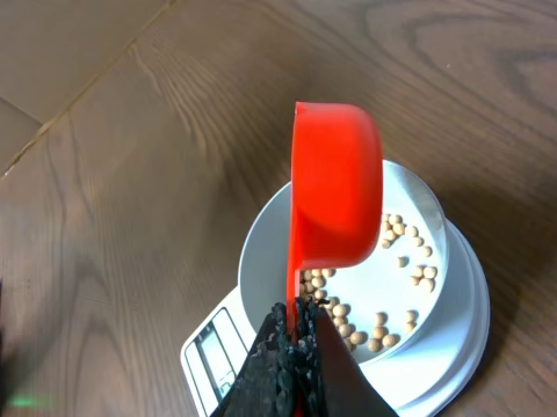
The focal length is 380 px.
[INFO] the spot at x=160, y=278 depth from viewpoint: 397 millimetres
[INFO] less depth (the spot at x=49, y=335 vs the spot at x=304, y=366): the spot at x=304, y=366
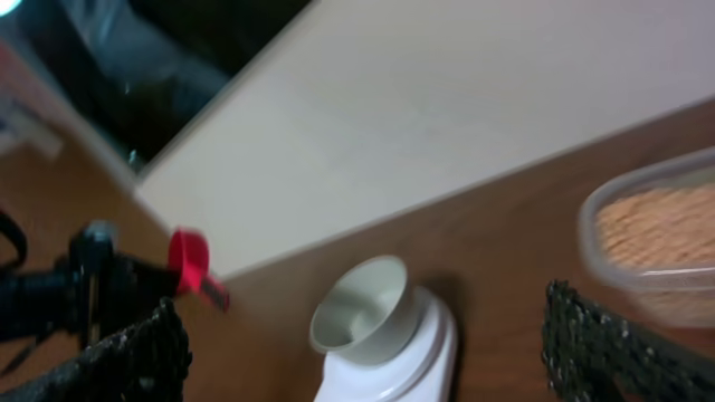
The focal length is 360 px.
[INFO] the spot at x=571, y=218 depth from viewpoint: 404 millimetres
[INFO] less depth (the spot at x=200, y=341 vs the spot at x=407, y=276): the spot at x=407, y=276
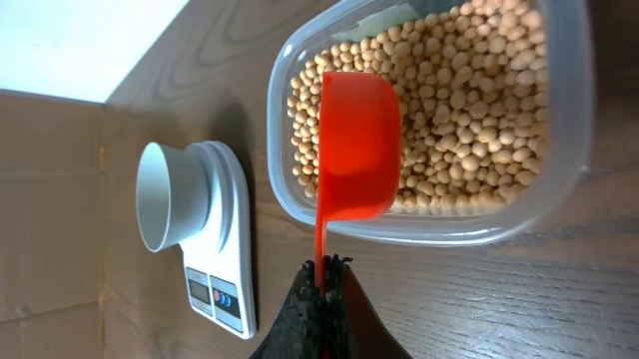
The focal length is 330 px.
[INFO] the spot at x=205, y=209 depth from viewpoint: 350 millimetres
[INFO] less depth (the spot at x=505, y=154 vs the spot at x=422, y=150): the spot at x=505, y=154
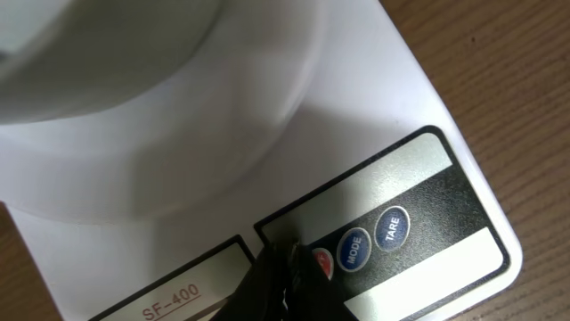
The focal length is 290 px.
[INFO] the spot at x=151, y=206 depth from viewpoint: 93 millimetres
